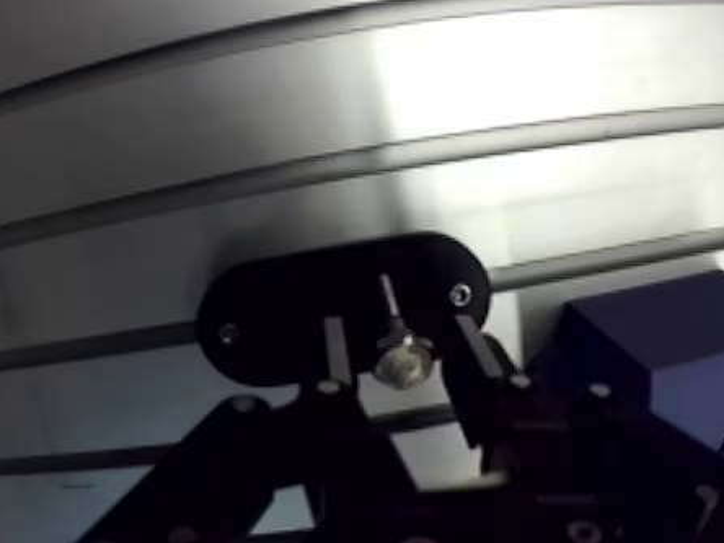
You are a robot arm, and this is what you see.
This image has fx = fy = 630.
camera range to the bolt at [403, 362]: 175 mm
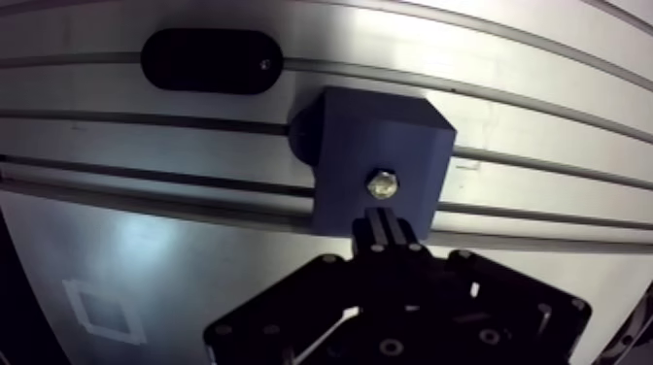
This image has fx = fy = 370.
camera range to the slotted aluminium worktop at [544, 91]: 245 mm
